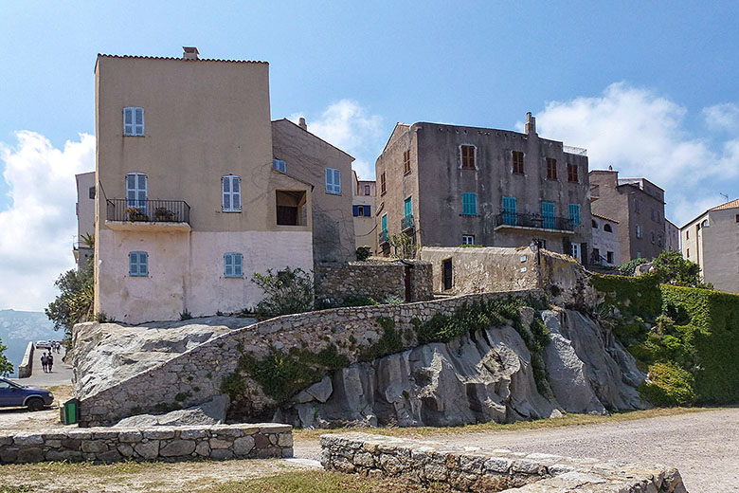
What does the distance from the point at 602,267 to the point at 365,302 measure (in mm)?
24573

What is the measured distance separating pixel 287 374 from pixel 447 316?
6833 mm

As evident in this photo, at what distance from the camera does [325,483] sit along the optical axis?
991 cm

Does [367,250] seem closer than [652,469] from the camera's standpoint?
No

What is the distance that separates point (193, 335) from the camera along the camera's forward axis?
24812mm

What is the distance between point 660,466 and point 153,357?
1834 cm

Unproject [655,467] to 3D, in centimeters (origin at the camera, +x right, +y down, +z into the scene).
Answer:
(374, 290, 856)

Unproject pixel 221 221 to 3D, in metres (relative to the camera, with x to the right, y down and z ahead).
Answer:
(-6.55, -1.11, 28.84)

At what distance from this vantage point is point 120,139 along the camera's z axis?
2847 cm

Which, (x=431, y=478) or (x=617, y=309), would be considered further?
(x=617, y=309)

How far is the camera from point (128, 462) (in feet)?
37.7

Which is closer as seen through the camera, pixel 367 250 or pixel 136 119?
pixel 136 119

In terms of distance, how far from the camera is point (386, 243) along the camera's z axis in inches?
1838

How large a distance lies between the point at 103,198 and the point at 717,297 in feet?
95.1

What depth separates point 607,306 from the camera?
3105cm

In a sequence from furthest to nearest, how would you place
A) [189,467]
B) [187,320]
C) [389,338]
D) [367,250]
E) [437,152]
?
[437,152], [367,250], [187,320], [389,338], [189,467]

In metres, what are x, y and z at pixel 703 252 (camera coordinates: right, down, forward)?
(29.15, 0.54, 57.03)

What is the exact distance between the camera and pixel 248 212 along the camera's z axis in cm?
2914

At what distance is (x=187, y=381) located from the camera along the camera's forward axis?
19922 mm

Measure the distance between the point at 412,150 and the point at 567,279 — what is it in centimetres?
1638

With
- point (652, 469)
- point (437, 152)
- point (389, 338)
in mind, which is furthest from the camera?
point (437, 152)

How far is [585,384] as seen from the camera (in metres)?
25.1

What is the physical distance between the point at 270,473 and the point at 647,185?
60859 millimetres
